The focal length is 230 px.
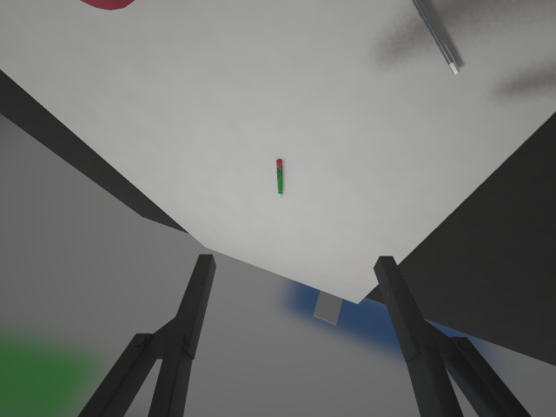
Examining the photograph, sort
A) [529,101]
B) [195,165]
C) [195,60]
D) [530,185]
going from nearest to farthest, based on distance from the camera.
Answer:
[529,101] < [195,60] < [195,165] < [530,185]

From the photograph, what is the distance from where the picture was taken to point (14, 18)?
1.013 feet

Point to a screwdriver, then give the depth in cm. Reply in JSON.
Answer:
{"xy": [436, 35], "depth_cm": 15.4}

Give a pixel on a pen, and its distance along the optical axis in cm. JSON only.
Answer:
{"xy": [280, 176], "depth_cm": 37.2}

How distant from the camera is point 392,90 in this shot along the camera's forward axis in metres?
0.20

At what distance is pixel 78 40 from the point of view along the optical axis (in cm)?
29.8

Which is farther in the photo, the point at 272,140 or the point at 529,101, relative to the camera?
the point at 272,140

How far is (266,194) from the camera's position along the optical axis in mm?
460

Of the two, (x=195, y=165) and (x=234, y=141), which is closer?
(x=234, y=141)

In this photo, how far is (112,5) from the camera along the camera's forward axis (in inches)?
7.08

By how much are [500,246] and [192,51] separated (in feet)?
6.71

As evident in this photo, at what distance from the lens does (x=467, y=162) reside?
0.23 m

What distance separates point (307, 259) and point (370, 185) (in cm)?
44.9

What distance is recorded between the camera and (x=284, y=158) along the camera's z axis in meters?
0.34

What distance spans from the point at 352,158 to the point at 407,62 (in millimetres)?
121

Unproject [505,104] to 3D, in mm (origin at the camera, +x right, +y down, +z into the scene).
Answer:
(180, -82, 180)

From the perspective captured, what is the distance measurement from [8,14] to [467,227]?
2000mm

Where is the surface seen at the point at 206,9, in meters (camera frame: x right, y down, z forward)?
(-0.064, -0.179, 0.205)

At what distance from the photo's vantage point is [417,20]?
159 millimetres
